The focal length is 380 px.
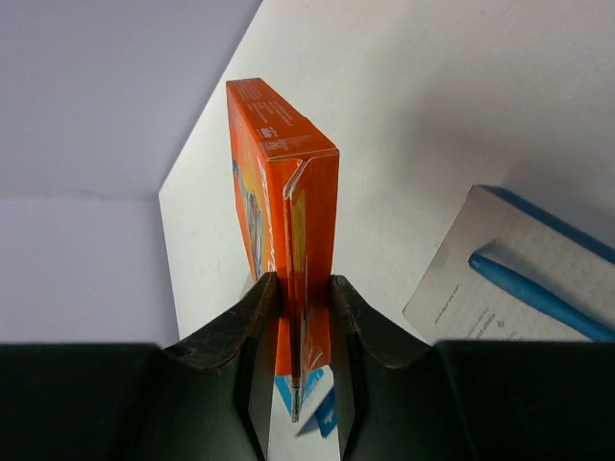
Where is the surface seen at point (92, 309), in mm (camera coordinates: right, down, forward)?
(-464, 176, 818)

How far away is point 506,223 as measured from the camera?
0.719 feet

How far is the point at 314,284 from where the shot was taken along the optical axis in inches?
5.45

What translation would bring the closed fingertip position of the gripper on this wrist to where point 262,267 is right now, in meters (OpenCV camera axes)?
(-0.017, -0.001, 0.028)

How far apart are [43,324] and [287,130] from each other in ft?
2.762

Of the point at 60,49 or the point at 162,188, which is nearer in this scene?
the point at 60,49

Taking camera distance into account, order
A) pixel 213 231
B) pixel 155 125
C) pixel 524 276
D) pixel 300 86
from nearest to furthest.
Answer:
pixel 524 276
pixel 300 86
pixel 213 231
pixel 155 125

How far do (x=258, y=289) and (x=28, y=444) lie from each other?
0.313 ft

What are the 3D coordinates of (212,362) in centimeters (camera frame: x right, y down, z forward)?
(-1.6, 2.3, 6.6)

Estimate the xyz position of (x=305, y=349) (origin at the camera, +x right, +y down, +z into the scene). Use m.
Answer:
(0.000, 0.046, 0.145)

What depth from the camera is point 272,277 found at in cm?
13.8

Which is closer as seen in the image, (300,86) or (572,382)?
(572,382)

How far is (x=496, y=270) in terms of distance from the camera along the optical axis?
0.223 m

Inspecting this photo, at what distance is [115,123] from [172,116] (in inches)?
4.06

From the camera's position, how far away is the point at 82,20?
49.5 centimetres

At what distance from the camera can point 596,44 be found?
212 mm

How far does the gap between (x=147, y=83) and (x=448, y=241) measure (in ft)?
1.900

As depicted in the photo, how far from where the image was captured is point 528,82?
0.791 ft

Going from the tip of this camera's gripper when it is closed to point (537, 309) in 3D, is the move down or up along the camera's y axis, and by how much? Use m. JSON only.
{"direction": "down", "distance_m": 0.025}

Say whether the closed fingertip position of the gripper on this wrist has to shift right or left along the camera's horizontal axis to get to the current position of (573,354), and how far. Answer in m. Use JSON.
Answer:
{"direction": "right", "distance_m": 0.026}

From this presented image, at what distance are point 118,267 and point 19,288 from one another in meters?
0.190

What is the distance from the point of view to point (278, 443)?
0.503 metres

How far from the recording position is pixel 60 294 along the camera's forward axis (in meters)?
0.794

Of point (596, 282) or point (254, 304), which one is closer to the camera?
point (254, 304)

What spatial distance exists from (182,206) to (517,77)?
70.4 centimetres

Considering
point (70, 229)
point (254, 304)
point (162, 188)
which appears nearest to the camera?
point (254, 304)

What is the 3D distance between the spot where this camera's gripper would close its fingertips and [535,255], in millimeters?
141
